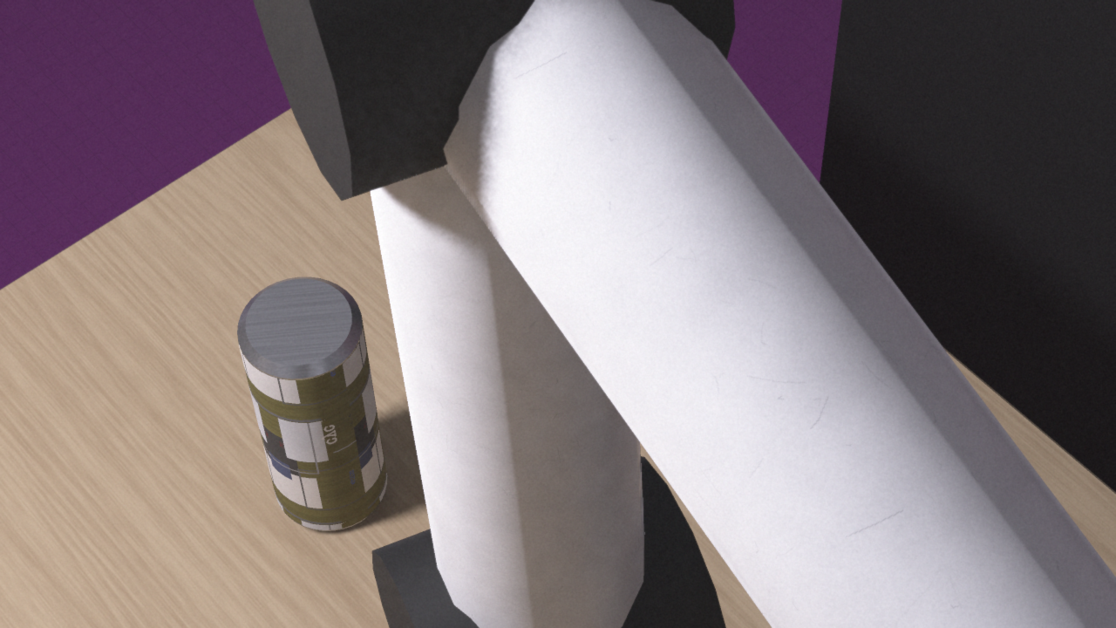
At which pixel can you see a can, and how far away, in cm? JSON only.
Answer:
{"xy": [314, 401], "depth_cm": 91.5}

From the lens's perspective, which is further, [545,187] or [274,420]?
[274,420]

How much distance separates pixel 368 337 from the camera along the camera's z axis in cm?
107.1

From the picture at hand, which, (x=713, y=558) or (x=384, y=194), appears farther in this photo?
(x=713, y=558)

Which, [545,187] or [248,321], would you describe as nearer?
[545,187]

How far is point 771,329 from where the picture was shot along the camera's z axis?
0.493 m

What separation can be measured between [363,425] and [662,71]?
18.35 inches

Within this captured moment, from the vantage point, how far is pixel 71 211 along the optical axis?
207.6 cm

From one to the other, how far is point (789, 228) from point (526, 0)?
8.2cm

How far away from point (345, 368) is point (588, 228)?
1.365 ft

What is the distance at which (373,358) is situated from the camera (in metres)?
1.064

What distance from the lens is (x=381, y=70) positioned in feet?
1.658

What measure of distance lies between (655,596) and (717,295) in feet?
0.884

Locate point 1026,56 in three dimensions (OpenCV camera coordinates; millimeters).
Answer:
(303, -166, 1399)

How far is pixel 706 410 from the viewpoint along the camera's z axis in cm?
49.8

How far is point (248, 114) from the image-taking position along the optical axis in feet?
7.030

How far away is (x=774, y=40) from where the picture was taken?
7.175 feet

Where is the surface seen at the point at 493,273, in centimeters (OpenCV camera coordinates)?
(-1.7, -1.1, 58.9)
